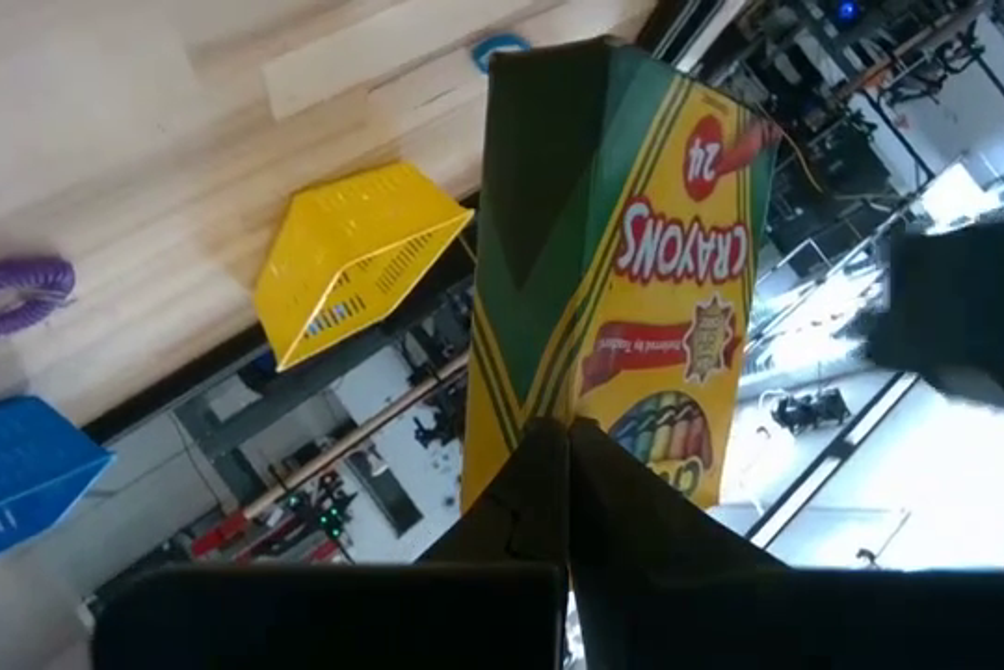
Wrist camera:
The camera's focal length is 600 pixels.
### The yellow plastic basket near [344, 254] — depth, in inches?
About 13.1 inches.

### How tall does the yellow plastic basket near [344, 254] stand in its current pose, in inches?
About 2.3 inches.

